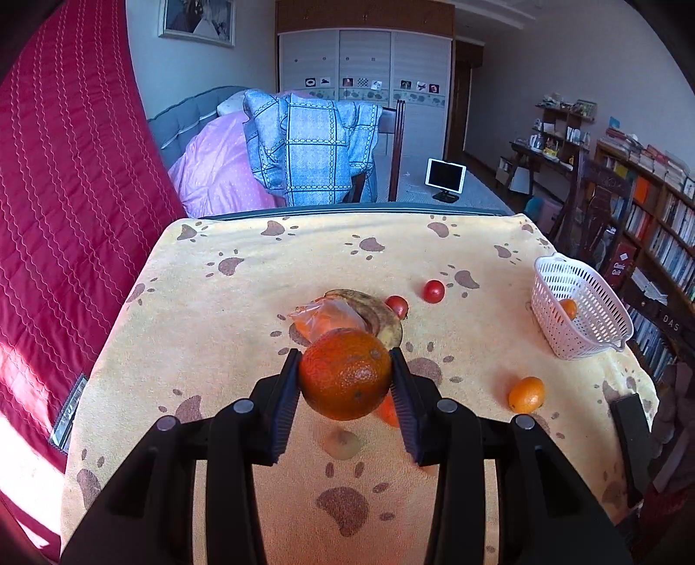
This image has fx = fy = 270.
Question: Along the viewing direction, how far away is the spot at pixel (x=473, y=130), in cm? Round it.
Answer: 404

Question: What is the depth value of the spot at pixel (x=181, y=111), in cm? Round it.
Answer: 105

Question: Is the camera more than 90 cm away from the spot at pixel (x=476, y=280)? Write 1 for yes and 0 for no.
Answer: 0

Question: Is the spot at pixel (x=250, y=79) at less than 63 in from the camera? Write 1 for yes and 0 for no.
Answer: 0

